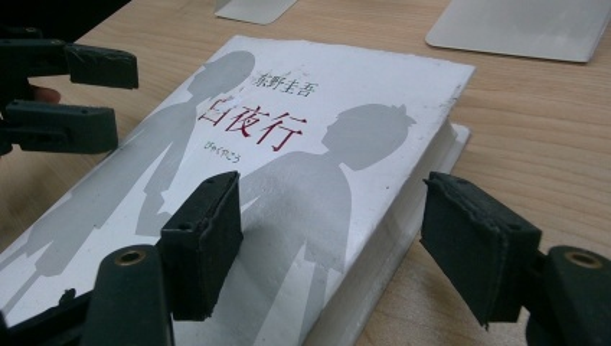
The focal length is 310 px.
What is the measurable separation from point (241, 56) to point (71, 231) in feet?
0.388

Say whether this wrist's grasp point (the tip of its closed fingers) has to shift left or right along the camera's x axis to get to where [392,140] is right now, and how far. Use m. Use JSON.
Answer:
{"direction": "right", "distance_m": 0.022}

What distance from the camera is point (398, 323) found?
0.374ft

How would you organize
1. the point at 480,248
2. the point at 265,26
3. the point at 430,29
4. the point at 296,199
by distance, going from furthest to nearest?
the point at 265,26, the point at 430,29, the point at 296,199, the point at 480,248

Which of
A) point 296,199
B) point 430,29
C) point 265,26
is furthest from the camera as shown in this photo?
point 265,26

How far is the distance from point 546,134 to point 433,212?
0.091 m

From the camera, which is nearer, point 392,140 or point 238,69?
point 392,140

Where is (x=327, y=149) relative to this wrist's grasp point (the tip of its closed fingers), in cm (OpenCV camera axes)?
(0.0, -1.5, 0.3)

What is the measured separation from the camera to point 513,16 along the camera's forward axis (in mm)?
184

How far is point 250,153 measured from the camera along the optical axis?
11.6cm

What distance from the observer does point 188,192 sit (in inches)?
4.35

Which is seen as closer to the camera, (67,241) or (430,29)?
(67,241)

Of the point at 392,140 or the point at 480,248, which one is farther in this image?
the point at 392,140

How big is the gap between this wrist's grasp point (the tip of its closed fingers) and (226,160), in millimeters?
39

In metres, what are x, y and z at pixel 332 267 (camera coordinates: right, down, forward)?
(0.007, 0.025, 0.083)

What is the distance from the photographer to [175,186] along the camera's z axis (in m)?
0.117

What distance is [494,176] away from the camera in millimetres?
134

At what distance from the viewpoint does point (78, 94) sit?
0.324 meters

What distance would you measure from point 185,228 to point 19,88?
19.4 centimetres

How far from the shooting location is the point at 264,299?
78 millimetres

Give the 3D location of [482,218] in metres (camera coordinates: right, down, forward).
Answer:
(0.038, 0.010, 0.068)

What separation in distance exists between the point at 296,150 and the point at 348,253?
4.8 cm

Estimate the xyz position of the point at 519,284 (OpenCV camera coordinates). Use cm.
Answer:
(4.4, 2.3, 6.4)

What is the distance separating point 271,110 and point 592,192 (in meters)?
0.131

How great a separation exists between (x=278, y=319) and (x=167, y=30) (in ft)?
1.174

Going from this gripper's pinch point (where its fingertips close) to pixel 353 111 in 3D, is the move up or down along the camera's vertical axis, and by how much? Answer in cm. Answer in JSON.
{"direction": "up", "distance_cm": 3.0}

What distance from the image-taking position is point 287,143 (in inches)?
4.84
